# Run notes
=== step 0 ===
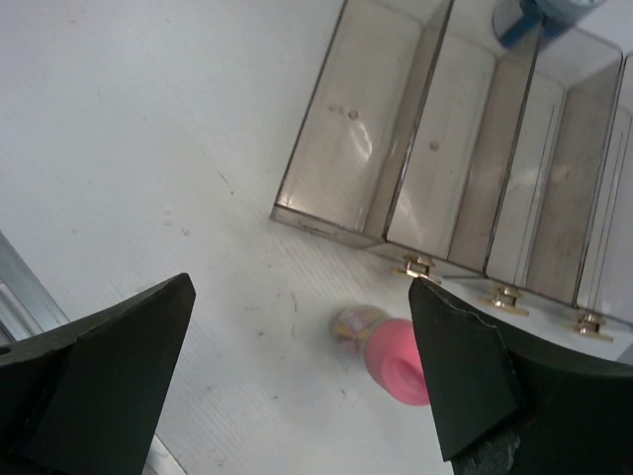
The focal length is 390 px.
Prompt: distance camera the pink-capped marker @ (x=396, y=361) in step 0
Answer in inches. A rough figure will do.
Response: About 8 inches

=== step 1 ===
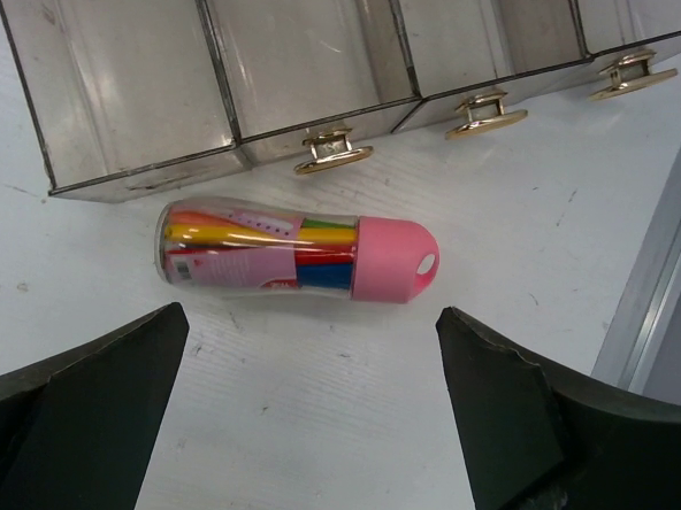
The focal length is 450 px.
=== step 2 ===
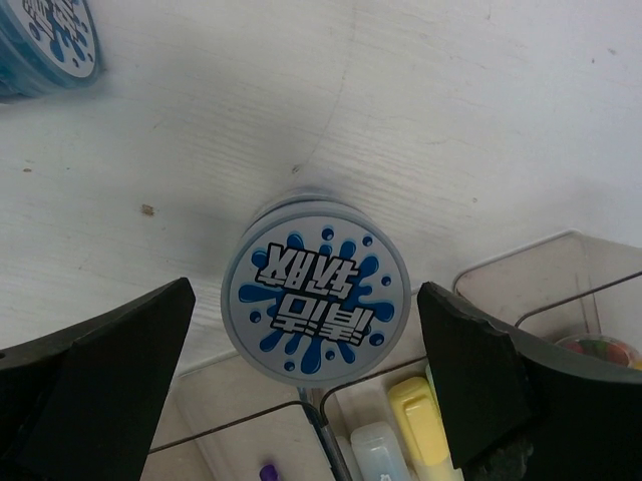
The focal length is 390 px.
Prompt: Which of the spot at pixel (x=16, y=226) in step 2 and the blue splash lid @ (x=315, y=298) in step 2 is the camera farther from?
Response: The spot at pixel (x=16, y=226) in step 2

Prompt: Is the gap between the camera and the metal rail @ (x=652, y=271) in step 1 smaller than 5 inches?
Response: No

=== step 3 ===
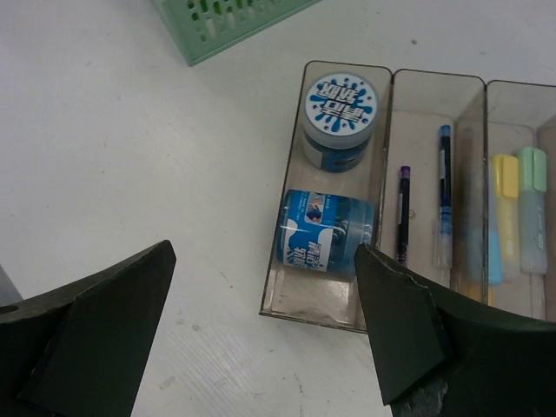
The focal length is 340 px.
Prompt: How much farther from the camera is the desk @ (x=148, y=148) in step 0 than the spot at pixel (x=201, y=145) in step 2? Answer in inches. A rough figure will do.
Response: 5 inches

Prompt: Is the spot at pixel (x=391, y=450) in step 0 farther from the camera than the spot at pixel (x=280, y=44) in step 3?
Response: No

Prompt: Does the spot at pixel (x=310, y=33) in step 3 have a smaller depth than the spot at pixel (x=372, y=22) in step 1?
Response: No

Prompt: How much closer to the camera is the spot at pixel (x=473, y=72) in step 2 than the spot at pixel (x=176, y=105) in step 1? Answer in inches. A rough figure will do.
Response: 2 inches

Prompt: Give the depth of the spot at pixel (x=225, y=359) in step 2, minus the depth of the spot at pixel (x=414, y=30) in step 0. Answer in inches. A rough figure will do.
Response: -6 inches

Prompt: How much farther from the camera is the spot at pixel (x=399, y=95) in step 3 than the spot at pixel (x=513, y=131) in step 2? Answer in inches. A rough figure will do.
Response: 6 inches

